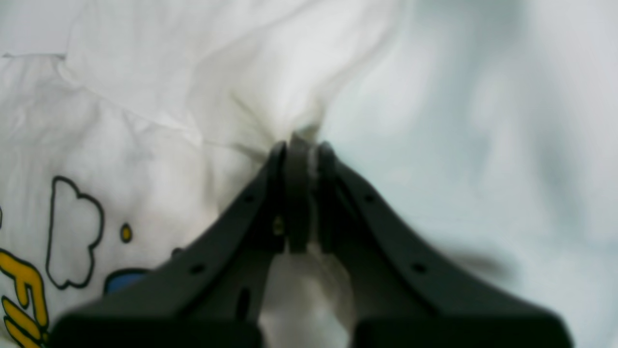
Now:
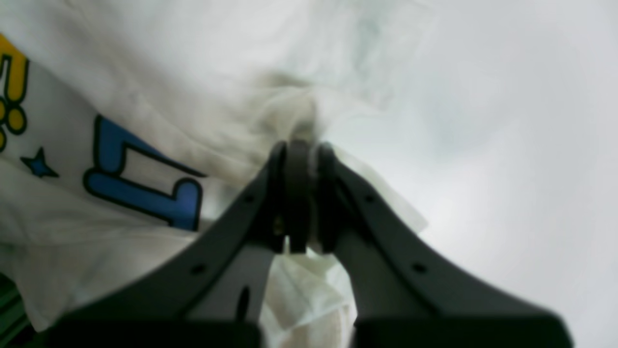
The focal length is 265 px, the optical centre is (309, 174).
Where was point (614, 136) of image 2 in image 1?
out of view
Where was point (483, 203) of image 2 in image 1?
out of view
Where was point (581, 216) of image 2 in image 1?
out of view
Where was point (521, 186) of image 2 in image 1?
out of view
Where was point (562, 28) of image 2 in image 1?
out of view
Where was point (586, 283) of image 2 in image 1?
out of view
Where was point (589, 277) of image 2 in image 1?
out of view
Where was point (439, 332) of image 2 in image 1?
on the gripper
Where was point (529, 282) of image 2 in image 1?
out of view
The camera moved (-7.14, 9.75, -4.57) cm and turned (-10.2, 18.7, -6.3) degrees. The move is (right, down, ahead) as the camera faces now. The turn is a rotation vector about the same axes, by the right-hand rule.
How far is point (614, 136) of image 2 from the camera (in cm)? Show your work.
In image 1: out of view, so can't triangulate
Estimated depth: about 19.9 cm
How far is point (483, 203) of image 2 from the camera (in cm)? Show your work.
In image 1: out of view, so can't triangulate
Estimated depth: about 20.3 cm
